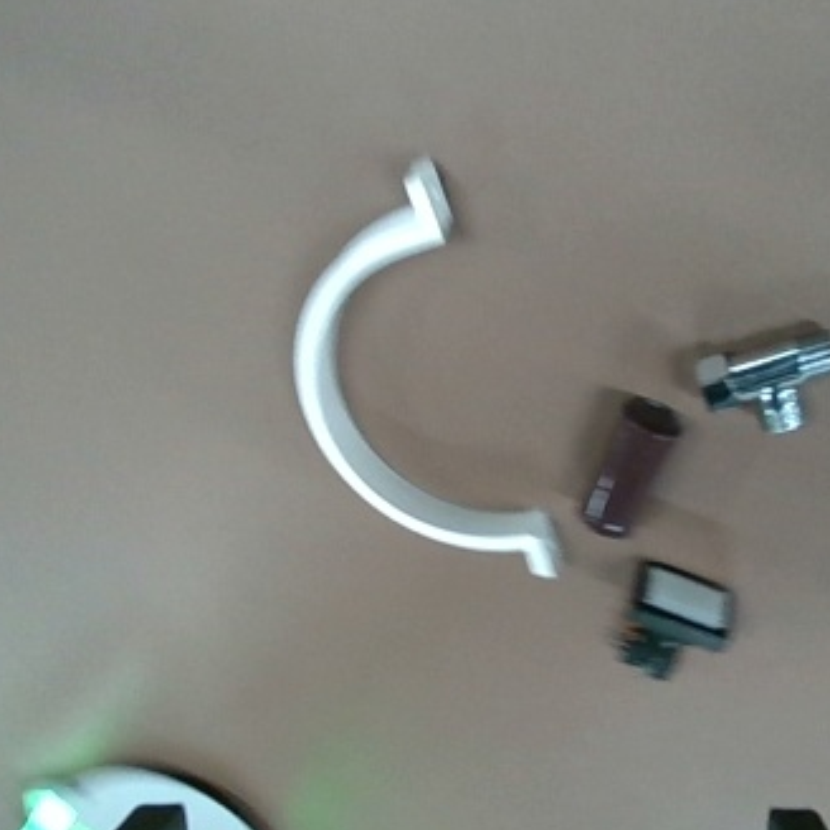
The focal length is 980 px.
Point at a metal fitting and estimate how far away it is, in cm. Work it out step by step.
Pixel: (765, 373)
Opposite edges: (760, 340), (791, 431)
Size in the image = sqrt((791 - 760)^2 + (431 - 340)^2) = 96 px
Real size: about 4.2 cm
Depth = focal length * real size / size in the image = 980 * 4.2 / 96 = 42.9 cm
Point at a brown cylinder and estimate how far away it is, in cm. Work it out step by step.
Pixel: (646, 431)
Opposite edges: (597, 529), (660, 402)
Size in the image = sqrt((660 - 597)^2 + (529 - 402)^2) = 142 px
Real size: about 6.6 cm
Depth = focal length * real size / size in the image = 980 * 6.6 / 142 = 45.5 cm
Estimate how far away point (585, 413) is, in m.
0.456
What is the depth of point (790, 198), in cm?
39.3
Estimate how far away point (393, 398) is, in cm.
46.7
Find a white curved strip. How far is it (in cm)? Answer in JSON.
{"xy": [416, 229], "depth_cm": 40.6}
